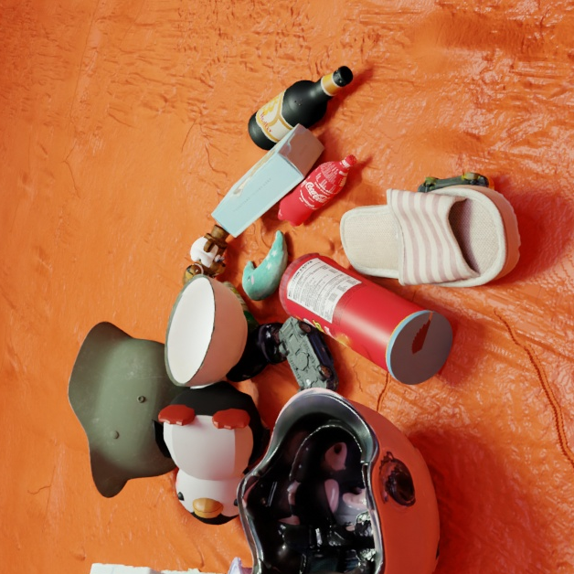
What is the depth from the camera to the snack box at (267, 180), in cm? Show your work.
Edge pixels: (219, 226), (315, 136)
Physical span parallel to the image plane ≈ 18.0 cm
Apparent span = √((315 − 219)² + (226 − 136)²) = 132 px
Focal length ≈ 840 px
Depth = focal length × physical span / apparent span = 840 × 18.0 / 132 = 114.5 cm
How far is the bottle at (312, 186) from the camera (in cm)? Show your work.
Edge pixels: (283, 220), (353, 155)
Physical span parallel to the image plane ≈ 12.2 cm
Apparent span = √((353 − 283)² + (220 − 155)²) = 96 px
Depth = focal length × physical span / apparent span = 840 × 12.2 / 96 = 106.8 cm
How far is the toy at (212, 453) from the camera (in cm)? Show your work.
Edge pixels: (220, 381), (220, 524)
Physical span parallel to the image plane ≈ 19.4 cm
Apparent span = 524 − 381 = 143 px
Depth = focal length × physical span / apparent span = 840 × 19.4 / 143 = 114.0 cm
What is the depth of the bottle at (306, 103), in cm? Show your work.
Edge pixels: (251, 139), (351, 70)
Physical span parallel to the image plane ≈ 16.0 cm
Apparent span = √((351 − 251)² + (139 − 70)²) = 121 px
Depth = focal length × physical span / apparent span = 840 × 16.0 / 121 = 111.1 cm
